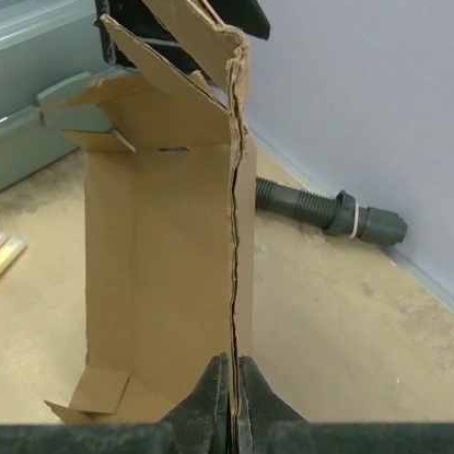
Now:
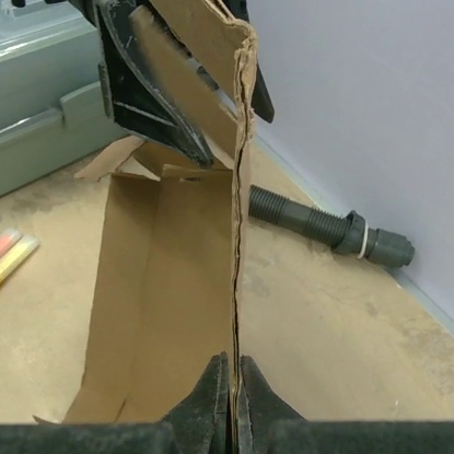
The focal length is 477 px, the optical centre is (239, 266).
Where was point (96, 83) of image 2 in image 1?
[75, 77]
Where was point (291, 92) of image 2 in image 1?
[272, 75]
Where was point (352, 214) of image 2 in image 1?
[342, 194]
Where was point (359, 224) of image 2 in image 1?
[349, 204]
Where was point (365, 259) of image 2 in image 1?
[358, 239]
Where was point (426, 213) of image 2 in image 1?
[416, 188]
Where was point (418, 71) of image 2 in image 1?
[398, 43]
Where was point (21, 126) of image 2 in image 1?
out of view
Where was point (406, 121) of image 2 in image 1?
[389, 95]
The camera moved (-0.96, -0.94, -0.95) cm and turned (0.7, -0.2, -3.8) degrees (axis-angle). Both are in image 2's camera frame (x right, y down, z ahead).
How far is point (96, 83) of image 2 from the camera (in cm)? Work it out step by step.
In image 1: (75, 77)
Lens distortion: small
Corrected for the turn = (75, 77) rotated by (-0.7, 0.2, 3.8) degrees = (90, 74)
Disparity in y = 74 - 83 = -9 px, too small to triangulate
Depth by eye: about 68.0 cm
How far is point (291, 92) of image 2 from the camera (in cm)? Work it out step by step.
In image 1: (272, 75)
Lens distortion: small
Corrected for the turn = (272, 75) rotated by (-0.7, 0.2, 3.8) degrees = (286, 84)
Disparity in y = 84 - 92 = -8 px, too small to triangulate
Depth by eye: about 78.7 cm
